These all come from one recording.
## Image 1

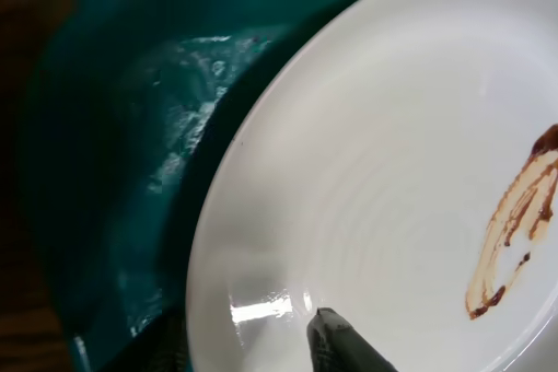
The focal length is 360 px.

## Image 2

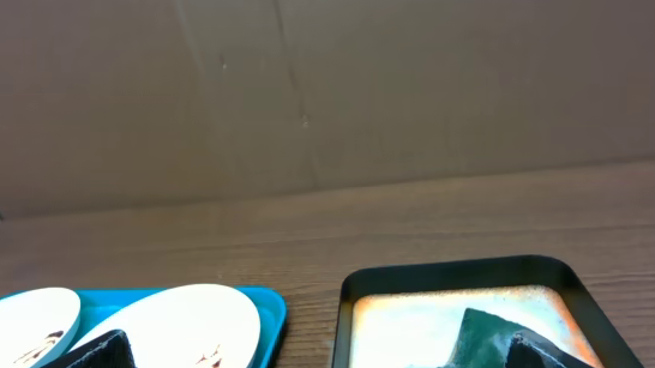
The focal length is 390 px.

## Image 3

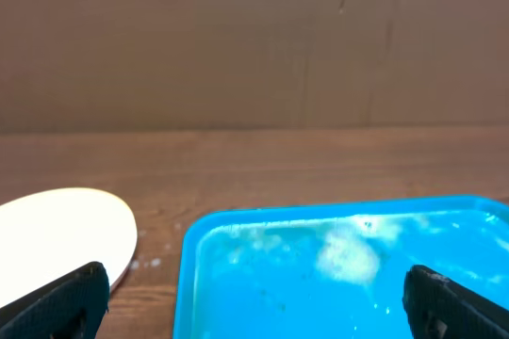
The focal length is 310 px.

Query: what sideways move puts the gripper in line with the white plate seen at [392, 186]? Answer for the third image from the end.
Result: Estimate: 4.6cm right.
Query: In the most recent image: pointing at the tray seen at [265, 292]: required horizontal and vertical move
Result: Slide 0.8cm right and 16.2cm down.
